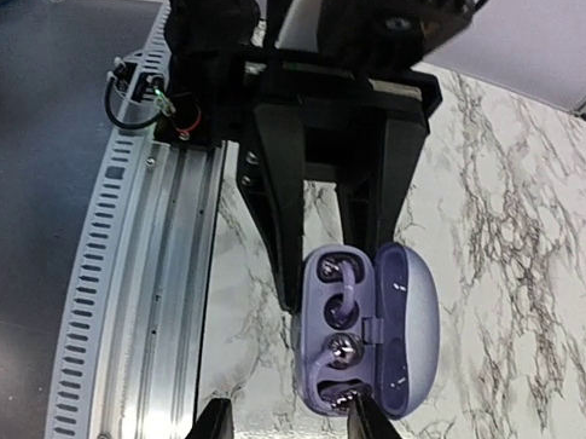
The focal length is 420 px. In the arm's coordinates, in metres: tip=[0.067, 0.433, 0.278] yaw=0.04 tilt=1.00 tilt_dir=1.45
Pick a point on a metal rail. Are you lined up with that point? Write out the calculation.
Metal rail: at (122, 398)
Going straight down, the gripper lands at: (215, 422)
Gap right in the picture ≈ -0.080 m
Gap up in the picture ≈ 0.014 m
Picture right, in the arm's axes = (cos(yaw), sin(yaw)) = (cos(0.04), sin(0.04)) = (0.999, 0.040)
Picture up, in the arm's axes = (-sin(yaw), cos(yaw)) = (-0.040, 0.999)
Move = gap right × picture right + gap up × picture up = -0.080 × (0.999, 0.040) + 0.014 × (-0.040, 0.999) = (-0.080, 0.011) m
Goal = tip + move = (0.067, 0.433) + (-0.080, 0.011) = (-0.013, 0.444) m
Distance to move = √((-0.080)² + 0.011²) = 0.081 m
Lined up (within 0.02 m)? 0.081 ≥ 0.02, so no
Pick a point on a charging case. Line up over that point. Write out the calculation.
Charging case: at (396, 329)
Going straight down, the gripper lands at: (215, 422)
Gap right in the picture ≈ 0.042 m
Gap up in the picture ≈ 0.029 m
Picture right, in the arm's axes = (cos(yaw), sin(yaw)) = (cos(0.04), sin(0.04)) = (0.999, 0.040)
Picture up, in the arm's axes = (-sin(yaw), cos(yaw)) = (-0.040, 0.999)
Move = gap right × picture right + gap up × picture up = 0.042 × (0.999, 0.040) + 0.029 × (-0.040, 0.999) = (0.041, 0.031) m
Goal = tip + move = (0.067, 0.433) + (0.041, 0.031) = (0.108, 0.464) m
Distance to move = √(0.041² + 0.031²) = 0.051 m
Lined up before moving (within 0.02 m)? 0.051 ≥ 0.02, so no
